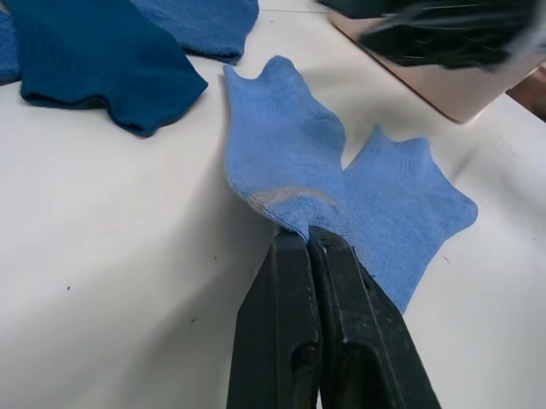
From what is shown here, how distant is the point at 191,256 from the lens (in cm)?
14.0

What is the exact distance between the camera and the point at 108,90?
168mm

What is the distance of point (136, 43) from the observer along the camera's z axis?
20.1 cm

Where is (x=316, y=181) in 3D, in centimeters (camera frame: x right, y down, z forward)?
(2.3, -1.2, 18.1)

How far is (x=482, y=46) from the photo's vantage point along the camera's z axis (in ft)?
0.574

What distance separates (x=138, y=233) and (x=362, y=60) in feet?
1.108

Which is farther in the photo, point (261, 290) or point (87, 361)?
point (87, 361)

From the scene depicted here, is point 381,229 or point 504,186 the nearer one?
point 381,229

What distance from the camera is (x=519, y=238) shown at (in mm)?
265

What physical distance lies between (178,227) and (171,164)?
3.7 centimetres

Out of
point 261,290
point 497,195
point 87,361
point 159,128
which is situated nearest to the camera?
point 261,290

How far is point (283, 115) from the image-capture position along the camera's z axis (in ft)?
0.712

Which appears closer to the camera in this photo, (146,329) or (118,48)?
(146,329)

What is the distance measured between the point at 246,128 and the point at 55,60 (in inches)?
4.00

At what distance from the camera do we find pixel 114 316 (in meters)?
0.114

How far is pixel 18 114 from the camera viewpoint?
0.148m

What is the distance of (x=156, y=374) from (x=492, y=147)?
418 mm

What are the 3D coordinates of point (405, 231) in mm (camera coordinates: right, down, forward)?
(79, 17, 198)

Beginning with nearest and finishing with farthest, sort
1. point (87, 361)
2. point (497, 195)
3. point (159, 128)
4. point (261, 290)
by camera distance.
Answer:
point (261, 290), point (87, 361), point (159, 128), point (497, 195)

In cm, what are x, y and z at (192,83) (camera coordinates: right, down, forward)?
(-4.8, -7.1, 19.9)

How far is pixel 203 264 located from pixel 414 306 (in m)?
0.111

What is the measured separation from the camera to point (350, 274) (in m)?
0.069

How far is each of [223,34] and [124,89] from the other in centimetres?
11.7
